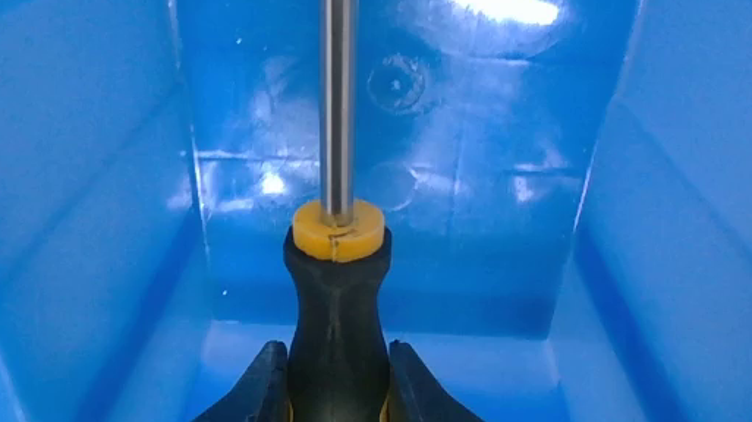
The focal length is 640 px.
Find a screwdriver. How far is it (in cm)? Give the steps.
Position in the image: (336, 249)
Endpoints: (285, 246), (390, 246)
Span in pixels = 390 - 285 = 105 px
Physical span ~ 2.1 cm
Depth = focal length * physical span / span in pixels = 640 * 2.1 / 105 = 12.8 cm
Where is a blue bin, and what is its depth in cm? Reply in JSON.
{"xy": [702, 73], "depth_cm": 13.7}
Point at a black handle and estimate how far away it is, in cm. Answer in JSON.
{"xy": [336, 364], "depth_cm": 12.6}
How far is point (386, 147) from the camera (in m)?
0.20
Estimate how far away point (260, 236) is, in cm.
21.7
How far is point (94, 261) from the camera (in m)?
0.14
